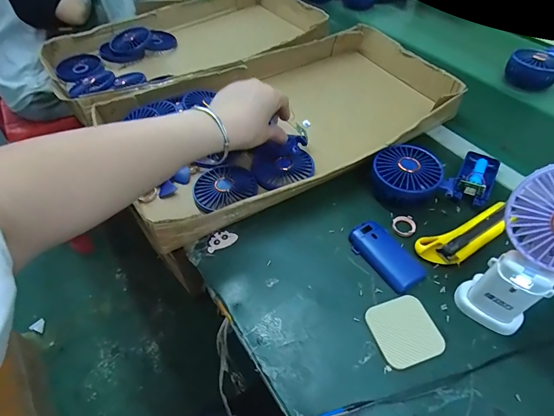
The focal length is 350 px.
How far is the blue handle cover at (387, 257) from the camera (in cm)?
41.1
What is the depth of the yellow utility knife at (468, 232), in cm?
41.9
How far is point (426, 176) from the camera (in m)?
0.444
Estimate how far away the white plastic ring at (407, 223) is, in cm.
44.1
